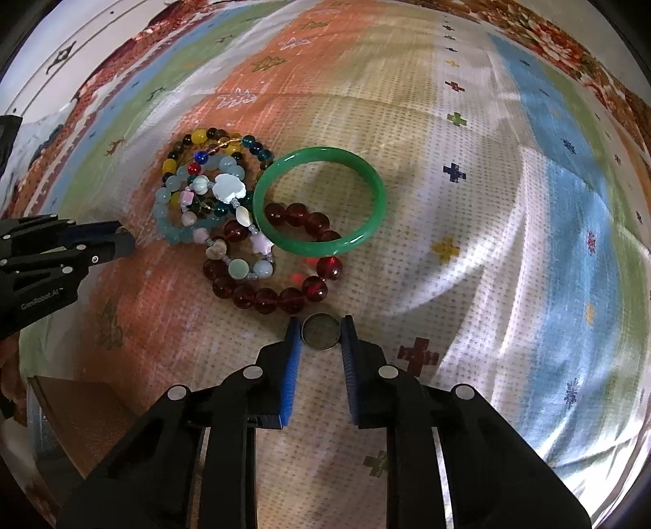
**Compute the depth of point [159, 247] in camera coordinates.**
around 5.6 in

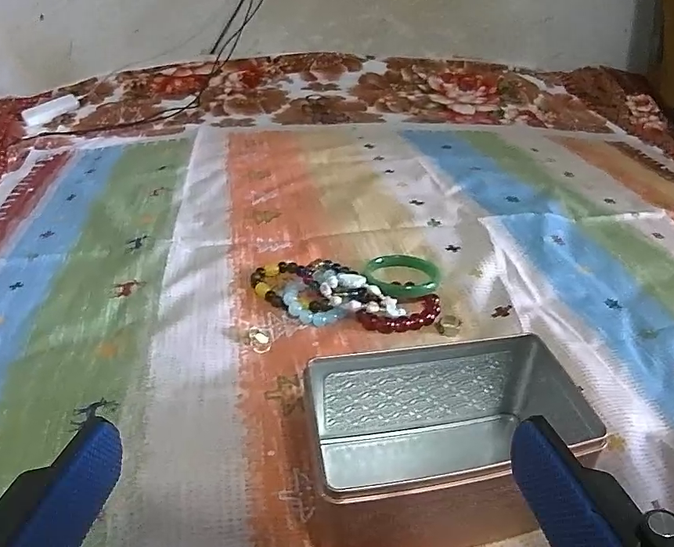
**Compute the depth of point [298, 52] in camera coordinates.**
around 44.8 in

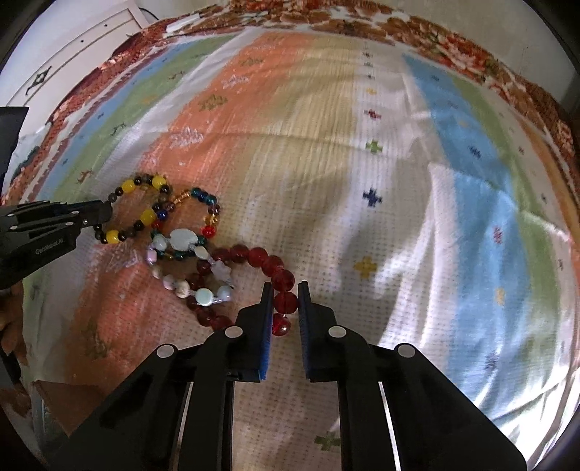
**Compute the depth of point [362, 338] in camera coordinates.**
around 2.8 in

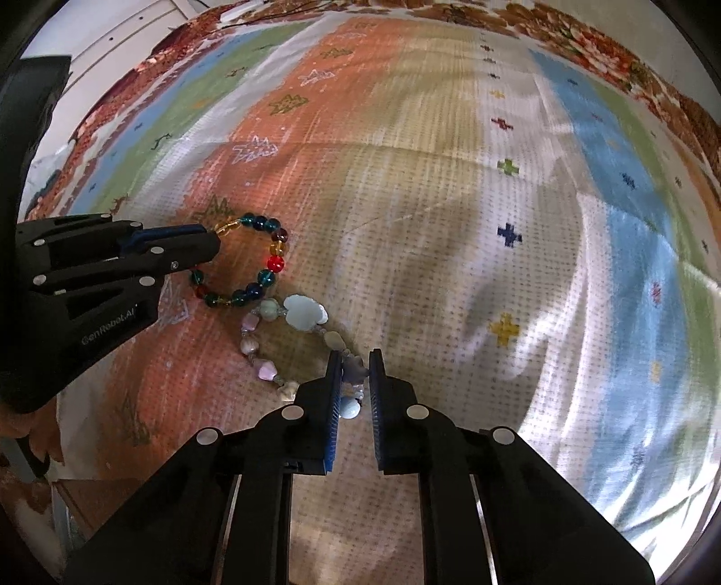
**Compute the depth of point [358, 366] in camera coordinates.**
around 4.8 in

